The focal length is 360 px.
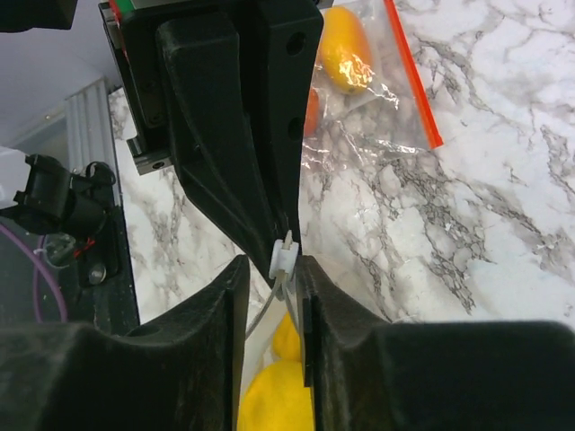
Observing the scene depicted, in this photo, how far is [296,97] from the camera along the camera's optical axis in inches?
5.10

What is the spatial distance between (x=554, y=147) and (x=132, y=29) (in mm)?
425

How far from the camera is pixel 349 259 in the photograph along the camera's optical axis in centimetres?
40.2

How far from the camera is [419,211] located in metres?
0.395

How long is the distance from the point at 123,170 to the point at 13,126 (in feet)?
1.035

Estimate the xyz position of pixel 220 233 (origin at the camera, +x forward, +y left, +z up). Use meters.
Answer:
(0.467, 0.090, -0.022)

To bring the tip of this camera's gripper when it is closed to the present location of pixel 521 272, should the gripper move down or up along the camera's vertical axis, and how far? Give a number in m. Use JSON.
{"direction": "down", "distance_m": 0.036}

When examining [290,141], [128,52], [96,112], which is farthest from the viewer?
[96,112]

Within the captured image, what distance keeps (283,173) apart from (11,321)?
59.6 centimetres

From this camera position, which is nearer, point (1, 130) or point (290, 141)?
point (290, 141)

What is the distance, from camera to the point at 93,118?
2.053ft

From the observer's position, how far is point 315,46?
0.119m

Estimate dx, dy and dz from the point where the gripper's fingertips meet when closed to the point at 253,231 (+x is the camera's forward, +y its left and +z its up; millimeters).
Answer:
(1, 8, 12)

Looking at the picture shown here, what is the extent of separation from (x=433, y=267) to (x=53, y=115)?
713mm

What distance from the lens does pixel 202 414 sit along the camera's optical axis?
0.228 feet

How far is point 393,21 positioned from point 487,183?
0.241 metres

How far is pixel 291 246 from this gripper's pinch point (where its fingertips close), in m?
0.011

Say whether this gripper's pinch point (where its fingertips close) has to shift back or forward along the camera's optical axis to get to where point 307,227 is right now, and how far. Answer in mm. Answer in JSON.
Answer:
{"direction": "forward", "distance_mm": 282}

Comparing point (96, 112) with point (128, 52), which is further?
point (96, 112)

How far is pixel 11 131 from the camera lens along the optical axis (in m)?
0.691

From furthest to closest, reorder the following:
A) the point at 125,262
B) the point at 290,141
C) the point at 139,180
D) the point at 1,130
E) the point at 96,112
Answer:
1. the point at 1,130
2. the point at 96,112
3. the point at 139,180
4. the point at 125,262
5. the point at 290,141

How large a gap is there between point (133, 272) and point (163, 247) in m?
0.056

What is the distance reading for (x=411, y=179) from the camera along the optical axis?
0.409 meters

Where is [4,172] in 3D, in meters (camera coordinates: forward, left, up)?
(0.382, 0.311, 0.048)

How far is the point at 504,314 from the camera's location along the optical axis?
33.8cm

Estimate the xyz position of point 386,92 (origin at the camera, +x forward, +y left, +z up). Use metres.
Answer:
(0.455, -0.126, 0.161)

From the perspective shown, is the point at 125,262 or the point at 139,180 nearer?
the point at 125,262
